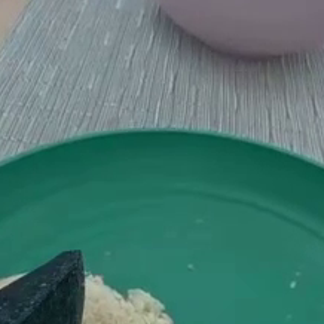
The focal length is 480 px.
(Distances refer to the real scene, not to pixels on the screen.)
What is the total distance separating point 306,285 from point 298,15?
164mm

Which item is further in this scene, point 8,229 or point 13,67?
point 13,67

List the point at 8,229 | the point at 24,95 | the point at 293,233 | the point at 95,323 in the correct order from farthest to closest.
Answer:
the point at 24,95 > the point at 293,233 > the point at 8,229 > the point at 95,323

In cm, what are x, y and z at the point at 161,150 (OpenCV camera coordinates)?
(0.0, -0.5, 23.6)

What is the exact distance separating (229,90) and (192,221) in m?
0.132

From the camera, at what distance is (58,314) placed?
0.084 metres

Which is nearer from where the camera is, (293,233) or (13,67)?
(293,233)

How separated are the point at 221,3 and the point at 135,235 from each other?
0.155 metres

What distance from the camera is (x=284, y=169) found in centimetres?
23.7

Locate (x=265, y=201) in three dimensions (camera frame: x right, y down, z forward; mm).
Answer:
(52, 20, 239)

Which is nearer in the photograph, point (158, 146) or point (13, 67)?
point (158, 146)

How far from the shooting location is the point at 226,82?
338 mm

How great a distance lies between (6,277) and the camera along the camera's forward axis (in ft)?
0.619

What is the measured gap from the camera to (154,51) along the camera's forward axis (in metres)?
0.355

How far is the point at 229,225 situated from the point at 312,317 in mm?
57

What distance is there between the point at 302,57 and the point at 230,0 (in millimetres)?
110

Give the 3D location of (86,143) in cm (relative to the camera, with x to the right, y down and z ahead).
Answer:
(-3.5, -0.8, 22.4)

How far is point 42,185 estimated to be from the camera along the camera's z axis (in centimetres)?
21.3

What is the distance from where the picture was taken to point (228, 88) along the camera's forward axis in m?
0.333

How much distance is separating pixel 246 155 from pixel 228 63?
0.445 feet

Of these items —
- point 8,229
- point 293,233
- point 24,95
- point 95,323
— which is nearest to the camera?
point 95,323

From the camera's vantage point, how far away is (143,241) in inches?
8.63

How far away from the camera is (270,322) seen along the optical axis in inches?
7.89
